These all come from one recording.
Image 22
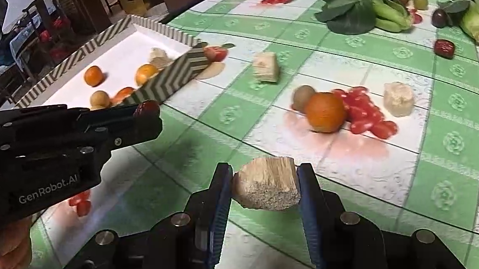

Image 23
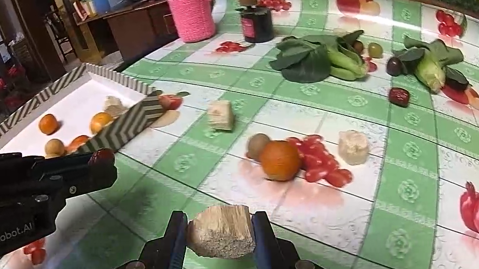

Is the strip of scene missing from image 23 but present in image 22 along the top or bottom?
Bottom

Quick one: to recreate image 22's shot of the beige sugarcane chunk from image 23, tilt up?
No

